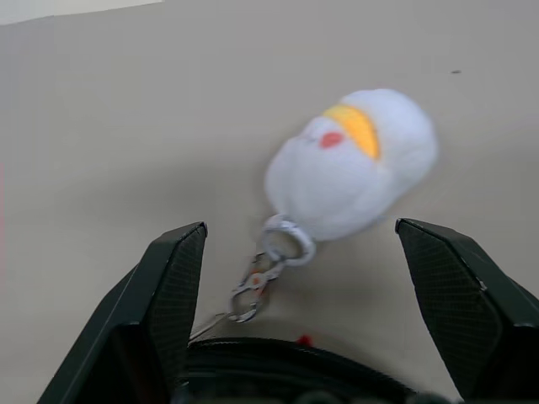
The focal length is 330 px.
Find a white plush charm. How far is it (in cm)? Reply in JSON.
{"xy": [362, 153], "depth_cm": 11.9}
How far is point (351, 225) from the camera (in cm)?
12.2
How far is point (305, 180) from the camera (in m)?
0.124
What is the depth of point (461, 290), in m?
0.071
